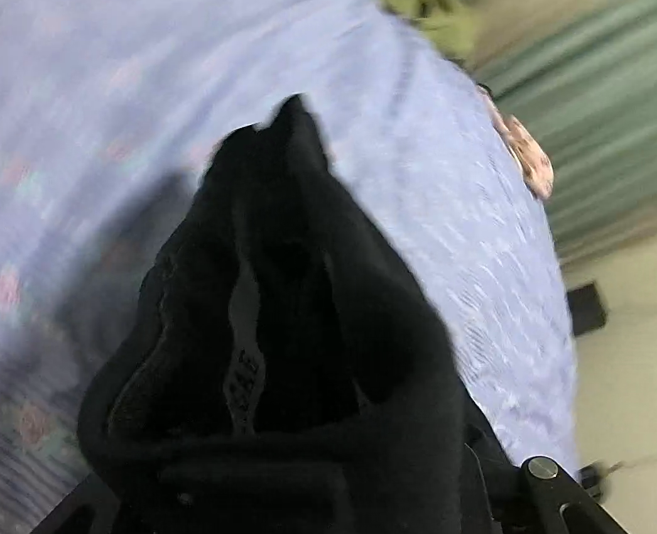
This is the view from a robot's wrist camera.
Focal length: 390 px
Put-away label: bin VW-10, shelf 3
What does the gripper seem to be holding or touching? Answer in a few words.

A piece of black fabric.

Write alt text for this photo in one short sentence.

A bunched-up black cloth item in front of a gripper, above a pale bluish-purple floral bed covering.

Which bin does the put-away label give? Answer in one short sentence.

The label gives bin VW-10.

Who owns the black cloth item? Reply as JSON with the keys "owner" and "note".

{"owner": null, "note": "The photo can't show who owns it."}

Pixel (x=605, y=338) or the sheet at (x=17, y=153): which one is nearer the camera?

When pixel (x=605, y=338) and the sheet at (x=17, y=153) are compared by distance to the camera, the closer is the sheet at (x=17, y=153).

